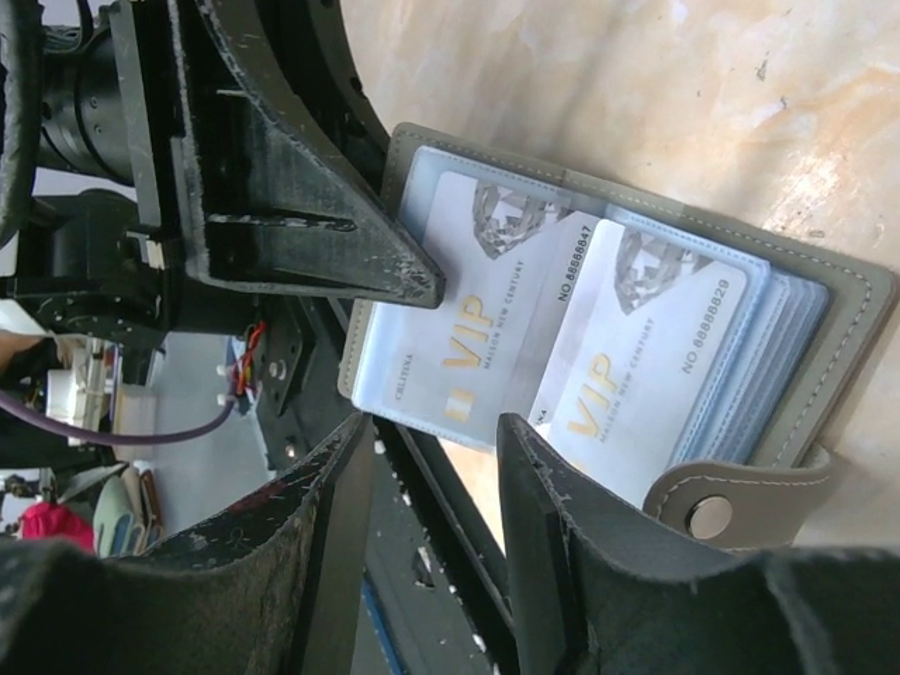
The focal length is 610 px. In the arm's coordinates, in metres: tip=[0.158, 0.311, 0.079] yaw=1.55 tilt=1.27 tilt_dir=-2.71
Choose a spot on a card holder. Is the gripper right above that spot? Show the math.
Card holder: at (734, 505)
Going straight down, the gripper lands at: (574, 428)
Offset right in the picture ≈ 0.055 m
Offset up in the picture ≈ -0.017 m
Picture right, in the arm's axes = (cos(yaw), sin(yaw)) = (cos(1.55), sin(1.55)) = (0.021, 1.000)
Picture up, in the arm's axes = (-sin(yaw), cos(yaw)) = (-1.000, 0.021)
Move = offset right × picture right + offset up × picture up = 0.055 × (0.021, 1.000) + (-0.017) × (-1.000, 0.021) = (0.018, 0.055) m
New position = tip + move = (0.158, 0.311) + (0.018, 0.055) = (0.176, 0.366) m
Length of the move = √(0.018² + 0.055²) = 0.058 m
Lined up (within 0.02 m)? 0.058 ≥ 0.02, so no
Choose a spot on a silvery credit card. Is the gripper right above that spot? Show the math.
Silvery credit card: at (668, 288)
Going straight down, the gripper lands at: (574, 428)
Offset right in the picture ≈ 0.036 m
Offset up in the picture ≈ 0.034 m
Picture right, in the arm's axes = (cos(yaw), sin(yaw)) = (cos(1.55), sin(1.55)) = (0.021, 1.000)
Picture up, in the arm's axes = (-sin(yaw), cos(yaw)) = (-1.000, 0.021)
Move = offset right × picture right + offset up × picture up = 0.036 × (0.021, 1.000) + 0.034 × (-1.000, 0.021) = (-0.033, 0.037) m
New position = tip + move = (0.158, 0.311) + (-0.033, 0.037) = (0.125, 0.348) m
Length of the move = √((-0.033)² + 0.037²) = 0.050 m
Lined up (within 0.02 m)? 0.050 ≥ 0.02, so no
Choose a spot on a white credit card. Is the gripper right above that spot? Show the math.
White credit card: at (453, 357)
Going straight down, the gripper lands at: (574, 428)
Offset right in the picture ≈ -0.020 m
Offset up in the picture ≈ 0.021 m
Picture right, in the arm's axes = (cos(yaw), sin(yaw)) = (cos(1.55), sin(1.55)) = (0.021, 1.000)
Picture up, in the arm's axes = (-sin(yaw), cos(yaw)) = (-1.000, 0.021)
Move = offset right × picture right + offset up × picture up = -0.020 × (0.021, 1.000) + 0.021 × (-1.000, 0.021) = (-0.021, -0.020) m
New position = tip + move = (0.158, 0.311) + (-0.021, -0.020) = (0.137, 0.291) m
Length of the move = √((-0.021)² + (-0.020)²) = 0.029 m
Lined up (within 0.02 m)? 0.029 ≥ 0.02, so no
